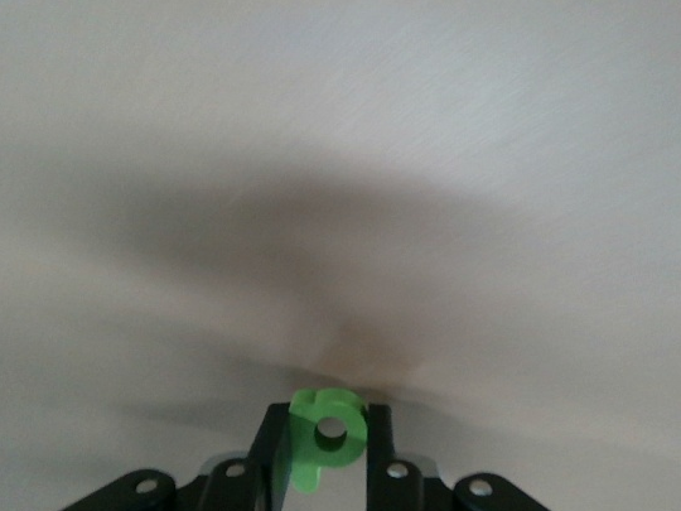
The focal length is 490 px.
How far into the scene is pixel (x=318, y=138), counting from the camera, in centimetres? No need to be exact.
Its depth is about 15 cm.
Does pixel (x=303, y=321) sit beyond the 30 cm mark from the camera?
no
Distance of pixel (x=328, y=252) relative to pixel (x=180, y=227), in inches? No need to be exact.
It comes to 2 in.
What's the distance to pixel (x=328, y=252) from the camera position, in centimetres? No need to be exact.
Roughly 16 cm from the viewpoint.
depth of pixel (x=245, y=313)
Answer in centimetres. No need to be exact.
The camera is 17 cm from pixel (x=245, y=313).
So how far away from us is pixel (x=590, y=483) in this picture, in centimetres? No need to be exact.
I'd say 17 cm.
